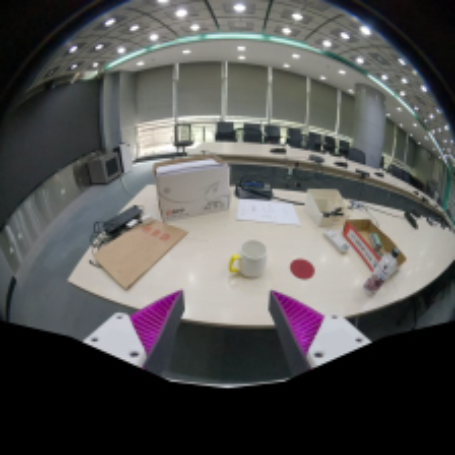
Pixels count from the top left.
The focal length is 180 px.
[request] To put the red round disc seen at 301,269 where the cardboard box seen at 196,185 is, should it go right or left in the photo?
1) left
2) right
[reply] 1
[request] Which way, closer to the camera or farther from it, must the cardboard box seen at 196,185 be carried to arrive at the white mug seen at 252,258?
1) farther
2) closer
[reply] 2
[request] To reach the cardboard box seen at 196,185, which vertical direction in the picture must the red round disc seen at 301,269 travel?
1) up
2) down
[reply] 1
